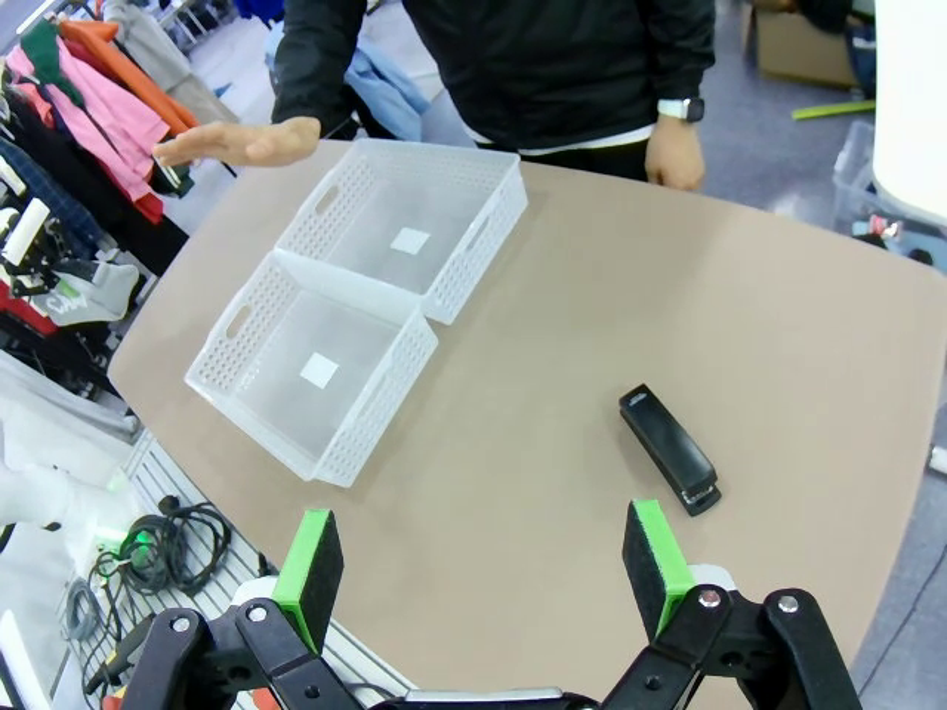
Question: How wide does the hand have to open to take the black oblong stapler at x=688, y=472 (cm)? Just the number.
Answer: 3.6

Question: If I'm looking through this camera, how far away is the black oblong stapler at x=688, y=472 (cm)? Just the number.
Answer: 38.4

